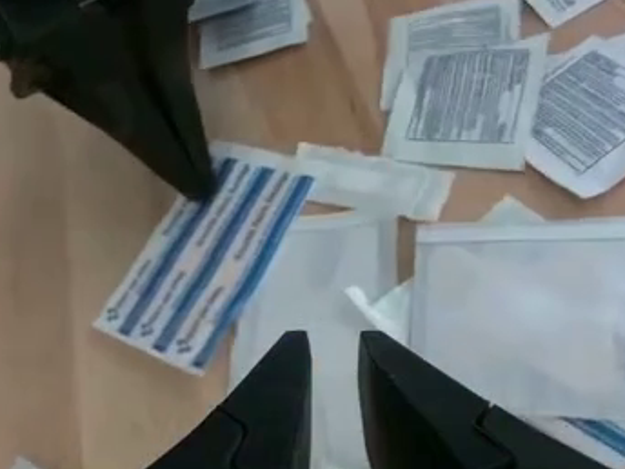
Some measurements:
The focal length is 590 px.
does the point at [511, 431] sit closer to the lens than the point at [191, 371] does Yes.
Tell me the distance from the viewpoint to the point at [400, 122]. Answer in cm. The camera is 21.8 cm from the point at [400, 122].
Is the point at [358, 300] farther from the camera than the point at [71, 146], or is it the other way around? I think the point at [71, 146].
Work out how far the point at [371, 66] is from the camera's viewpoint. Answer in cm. The depth is 23.7 cm.
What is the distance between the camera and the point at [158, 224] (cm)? Its depth is about 23.0 cm.
